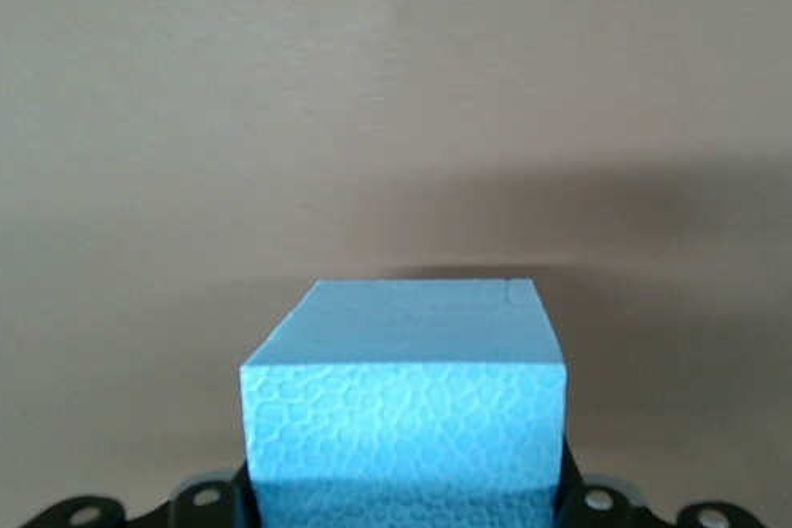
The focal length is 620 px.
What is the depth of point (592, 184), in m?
0.212
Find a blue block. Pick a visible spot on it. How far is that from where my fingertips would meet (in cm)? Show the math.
Where the fingertips would meet: pixel (424, 439), depth ≈ 16.4 cm
Blue block: pixel (402, 402), depth ≈ 11.6 cm
Ahead = object depth − fingertip depth = 11.6 − 16.4 = -4.8 cm
Right of the fingertips ≈ -0.1 cm
Down from the fingertips ≈ -2.4 cm
Total distance = √(ahead² + right² + down²) = √((-4.8)² + (-0.1)² + (-2.4)²) = 5.4 cm
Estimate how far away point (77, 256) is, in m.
0.224
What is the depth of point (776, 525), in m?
0.229
